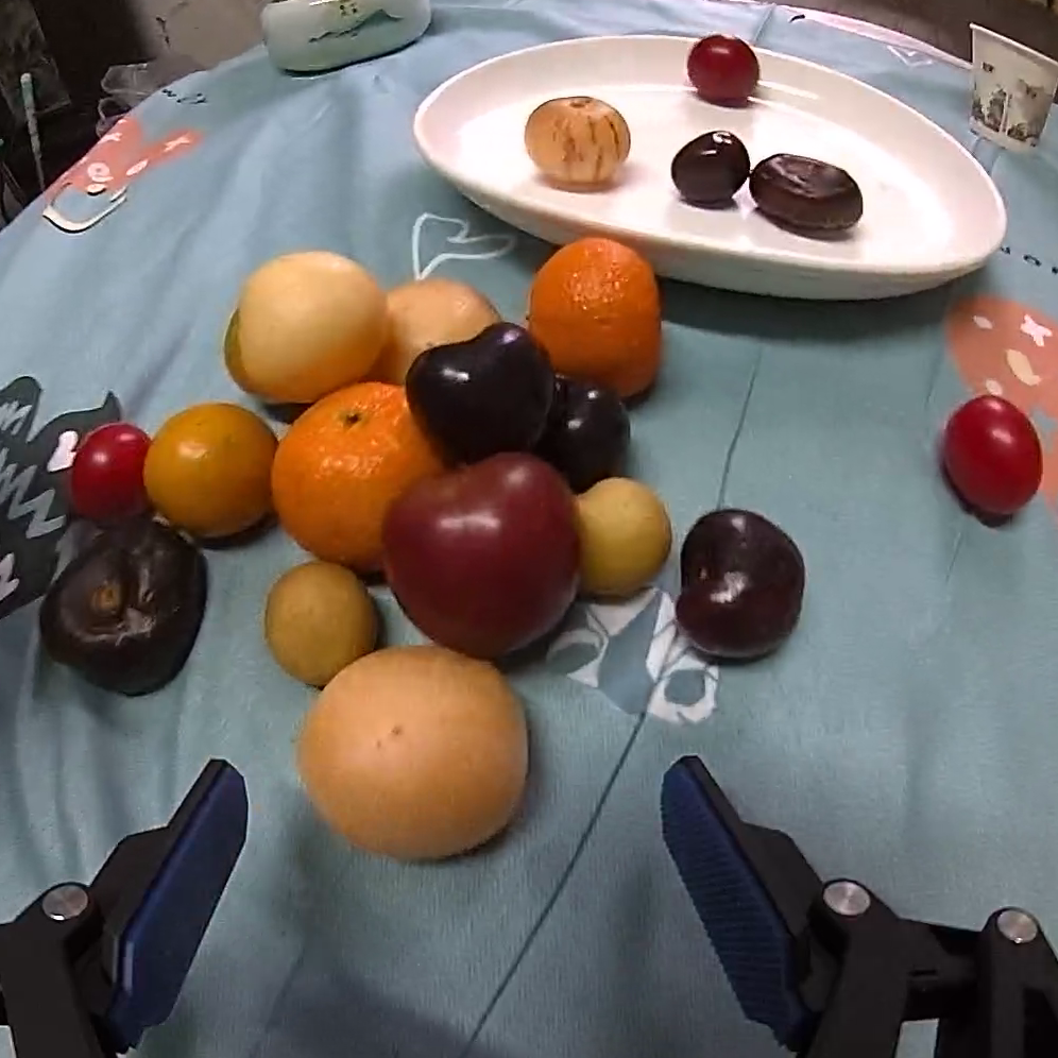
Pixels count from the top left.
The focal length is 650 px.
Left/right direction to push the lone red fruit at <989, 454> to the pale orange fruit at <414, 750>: left.
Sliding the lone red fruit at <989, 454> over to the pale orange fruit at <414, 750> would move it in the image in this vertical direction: down.
